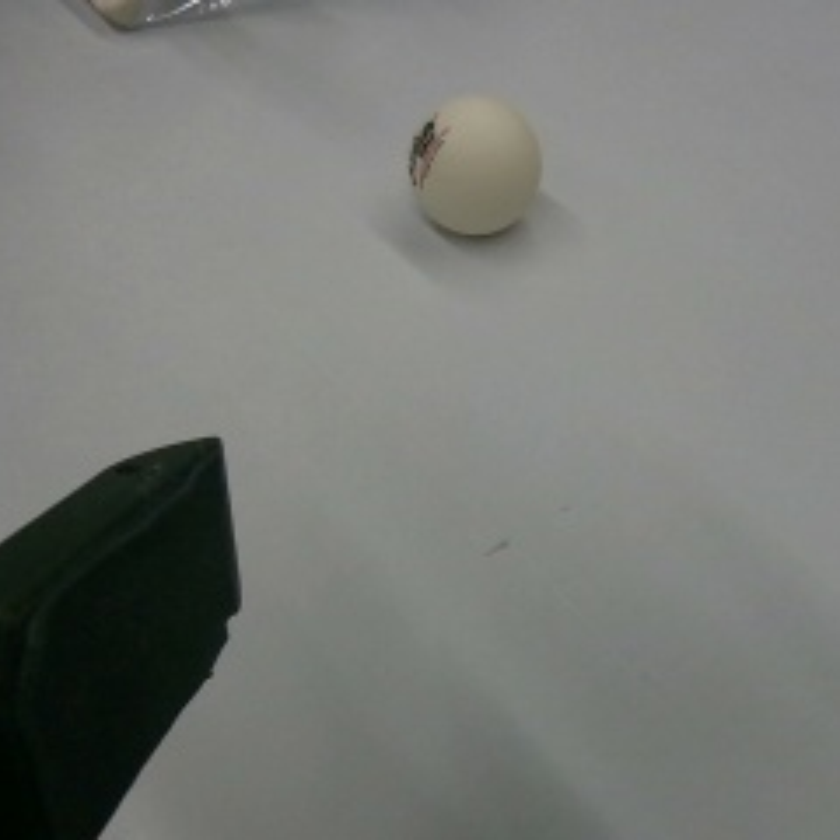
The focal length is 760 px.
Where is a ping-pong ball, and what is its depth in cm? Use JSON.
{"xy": [474, 148], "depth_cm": 21.0}
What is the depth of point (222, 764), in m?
0.137
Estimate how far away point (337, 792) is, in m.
0.136
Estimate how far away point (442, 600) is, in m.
0.161
